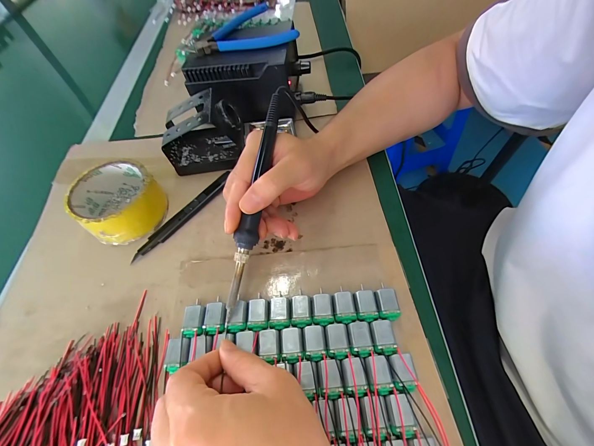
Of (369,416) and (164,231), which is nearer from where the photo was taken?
(369,416)

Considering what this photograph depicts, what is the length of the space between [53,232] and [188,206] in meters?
0.162

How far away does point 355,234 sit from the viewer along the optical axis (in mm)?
298

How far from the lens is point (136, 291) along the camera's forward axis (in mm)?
275

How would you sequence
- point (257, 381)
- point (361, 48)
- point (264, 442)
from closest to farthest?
point (264, 442)
point (257, 381)
point (361, 48)

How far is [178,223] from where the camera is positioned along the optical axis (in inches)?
12.19

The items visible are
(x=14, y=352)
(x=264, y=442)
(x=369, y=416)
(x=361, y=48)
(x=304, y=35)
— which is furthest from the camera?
(x=304, y=35)

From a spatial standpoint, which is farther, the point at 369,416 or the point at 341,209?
the point at 341,209

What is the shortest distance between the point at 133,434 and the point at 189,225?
18.9 cm

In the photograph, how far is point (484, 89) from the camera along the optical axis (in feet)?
0.951

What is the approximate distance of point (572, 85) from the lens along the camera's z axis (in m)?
0.238

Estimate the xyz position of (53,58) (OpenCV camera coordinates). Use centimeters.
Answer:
(-75.9, -51.3, 84.6)

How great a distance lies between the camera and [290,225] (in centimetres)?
27.1

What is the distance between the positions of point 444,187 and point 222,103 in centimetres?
97.6

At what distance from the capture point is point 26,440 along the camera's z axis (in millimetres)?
195

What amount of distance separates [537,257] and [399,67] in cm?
25.7

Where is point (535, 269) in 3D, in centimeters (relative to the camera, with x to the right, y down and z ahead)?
(24.0, 4.7, 27.3)

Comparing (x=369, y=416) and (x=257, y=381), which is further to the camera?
(x=369, y=416)

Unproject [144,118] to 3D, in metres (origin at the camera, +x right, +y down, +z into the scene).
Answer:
(-0.254, -0.174, 0.451)

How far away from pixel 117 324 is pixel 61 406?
0.067 metres

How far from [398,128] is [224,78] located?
0.747 feet

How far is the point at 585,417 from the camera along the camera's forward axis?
246mm

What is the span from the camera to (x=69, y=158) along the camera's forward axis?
0.378m
